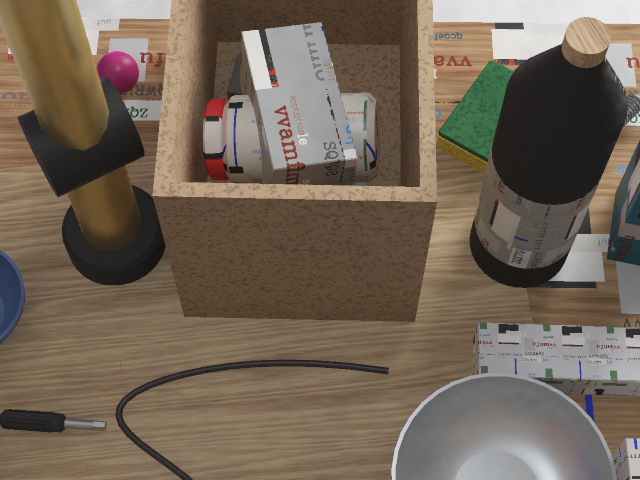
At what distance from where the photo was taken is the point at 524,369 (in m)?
0.980

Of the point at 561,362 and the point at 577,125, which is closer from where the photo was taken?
the point at 577,125

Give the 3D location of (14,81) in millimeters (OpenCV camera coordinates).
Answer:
(-293, -152, 1151)

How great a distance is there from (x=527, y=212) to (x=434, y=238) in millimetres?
155

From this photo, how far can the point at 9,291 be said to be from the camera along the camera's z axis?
1.039 m

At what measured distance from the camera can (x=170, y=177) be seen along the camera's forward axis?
0.850 metres

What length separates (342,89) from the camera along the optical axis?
1141 mm

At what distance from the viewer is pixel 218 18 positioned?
1.133 meters

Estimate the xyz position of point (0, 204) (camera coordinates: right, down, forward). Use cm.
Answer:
(-29.0, -3.2, 109.0)

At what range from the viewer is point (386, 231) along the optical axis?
884mm

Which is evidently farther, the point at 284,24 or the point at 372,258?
the point at 284,24

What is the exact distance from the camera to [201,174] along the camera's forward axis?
1.047 meters

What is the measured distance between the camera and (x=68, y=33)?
768mm

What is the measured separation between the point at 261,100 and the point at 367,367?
0.249 m

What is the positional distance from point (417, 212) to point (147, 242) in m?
0.282

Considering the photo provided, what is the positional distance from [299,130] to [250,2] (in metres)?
0.245

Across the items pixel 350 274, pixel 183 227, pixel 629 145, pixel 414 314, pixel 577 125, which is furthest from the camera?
pixel 629 145

